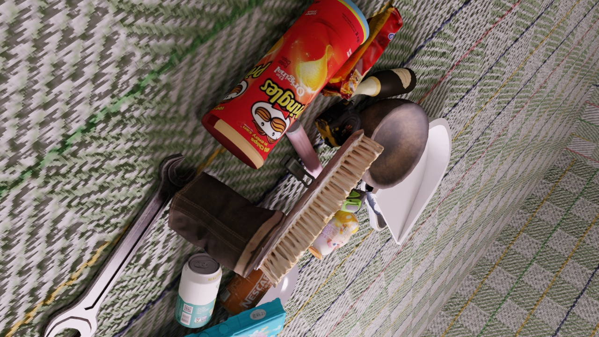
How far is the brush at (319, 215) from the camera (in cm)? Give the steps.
Opposite edges: (370, 138), (264, 274)
Physical size across the view ≈ 26.1 cm
Apparent size = √((370 - 264)² + (274 - 138)²) = 172 px
Focal length ≈ 430 px
Depth = focal length × physical size / apparent size = 430 × 26.1 / 172 = 65.2 cm
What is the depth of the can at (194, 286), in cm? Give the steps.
Opposite edges: (206, 253), (189, 328)
Physical size across the view ≈ 10.9 cm
Apparent size = √((206 - 189)² + (328 - 253)²) = 77 px
Depth = focal length × physical size / apparent size = 430 × 10.9 / 77 = 60.9 cm
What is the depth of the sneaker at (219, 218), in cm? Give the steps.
Opposite edges: (176, 193), (261, 251)
Physical size across the view ≈ 13.7 cm
Apparent size = √((261 - 176)² + (251 - 193)²) = 103 px
Depth = focal length × physical size / apparent size = 430 × 13.7 / 103 = 57.2 cm
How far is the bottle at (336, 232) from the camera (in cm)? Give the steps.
Opposite edges: (353, 213), (317, 258)
Physical size across the view ≈ 11.2 cm
Apparent size = √((353 - 317)² + (258 - 213)²) = 58 px
Depth = focal length × physical size / apparent size = 430 × 11.2 / 58 = 83.0 cm
